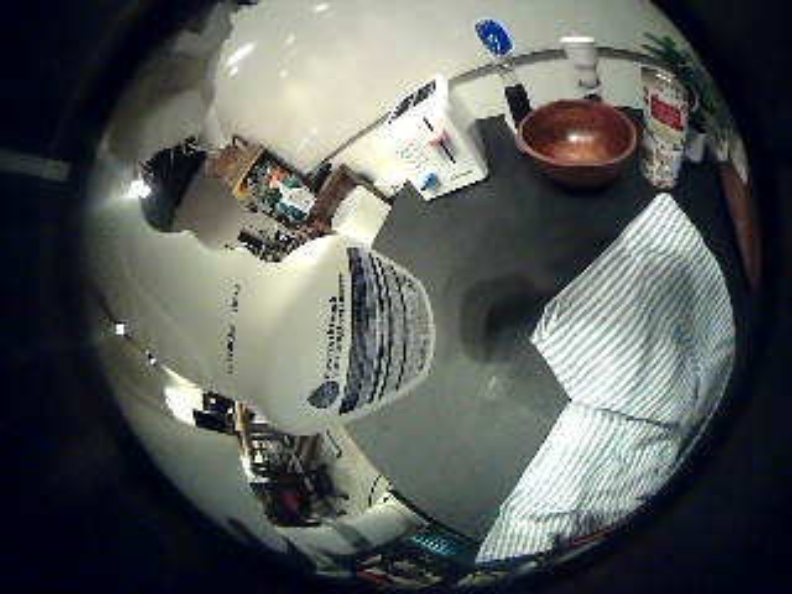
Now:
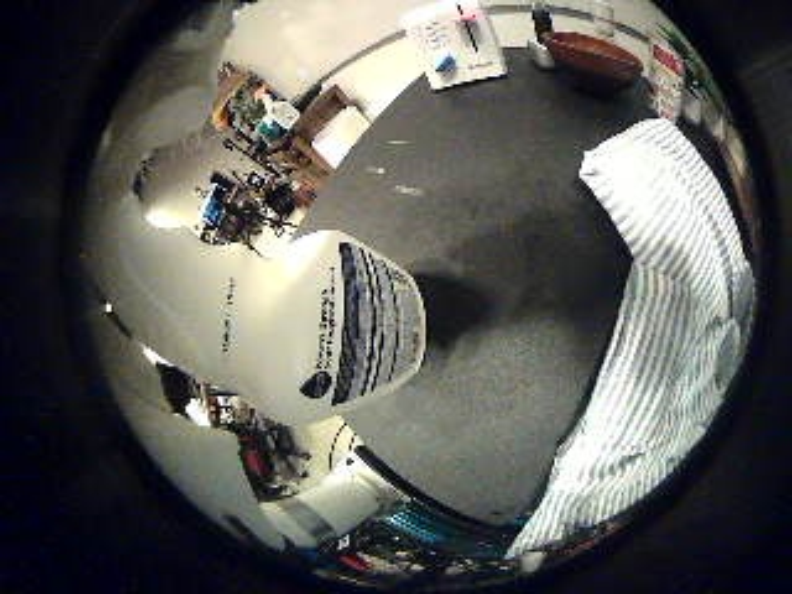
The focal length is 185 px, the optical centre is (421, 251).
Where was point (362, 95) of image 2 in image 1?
[371, 174]
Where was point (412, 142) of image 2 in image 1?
[411, 269]
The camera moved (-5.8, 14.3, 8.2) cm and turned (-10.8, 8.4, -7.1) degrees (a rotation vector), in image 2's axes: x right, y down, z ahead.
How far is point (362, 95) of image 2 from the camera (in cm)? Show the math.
Same point in image 1: (371, 174)
Lens distortion: too large to triangulate
Estimated depth ≈ 84.1 cm
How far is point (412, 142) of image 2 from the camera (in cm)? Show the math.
Same point in image 1: (411, 269)
Lens distortion: too large to triangulate
Estimated depth ≈ 28.1 cm
